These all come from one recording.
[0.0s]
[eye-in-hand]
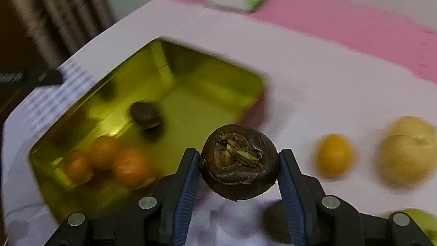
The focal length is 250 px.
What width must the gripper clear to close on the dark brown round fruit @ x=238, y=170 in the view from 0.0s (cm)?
3.7 centimetres
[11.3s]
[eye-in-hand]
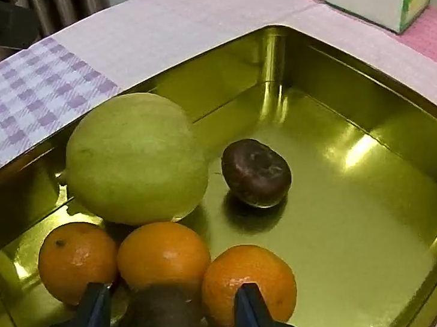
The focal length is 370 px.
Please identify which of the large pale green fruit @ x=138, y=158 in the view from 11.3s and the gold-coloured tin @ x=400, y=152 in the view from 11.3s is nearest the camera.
the large pale green fruit
